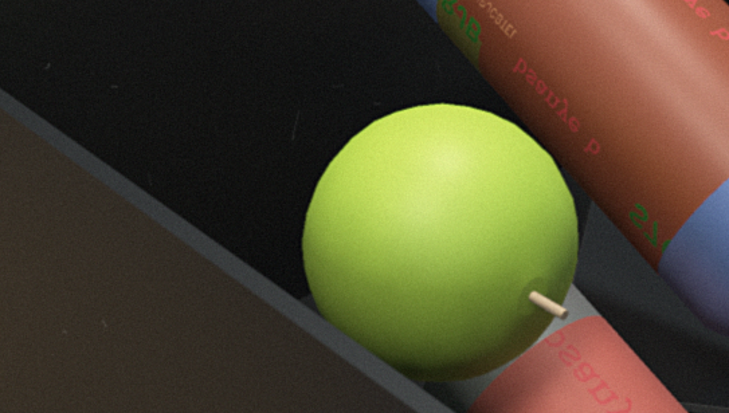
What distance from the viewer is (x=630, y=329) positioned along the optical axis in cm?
44.9

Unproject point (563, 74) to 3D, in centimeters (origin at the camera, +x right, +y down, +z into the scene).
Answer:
(5.4, -3.6, 39.4)

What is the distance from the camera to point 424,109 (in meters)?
0.348

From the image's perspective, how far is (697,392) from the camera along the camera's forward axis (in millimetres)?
428

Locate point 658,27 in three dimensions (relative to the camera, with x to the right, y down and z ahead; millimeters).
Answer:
(78, -48, 385)

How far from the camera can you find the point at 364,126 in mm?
532

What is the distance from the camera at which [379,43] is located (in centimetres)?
52.0

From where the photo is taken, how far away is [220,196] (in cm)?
50.0

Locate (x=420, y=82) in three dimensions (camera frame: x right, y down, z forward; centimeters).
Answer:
(2.1, -4.6, 54.2)

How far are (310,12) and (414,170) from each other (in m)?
0.175

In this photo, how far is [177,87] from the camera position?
0.469 m

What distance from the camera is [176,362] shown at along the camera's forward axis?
30.5 cm

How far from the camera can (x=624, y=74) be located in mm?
384
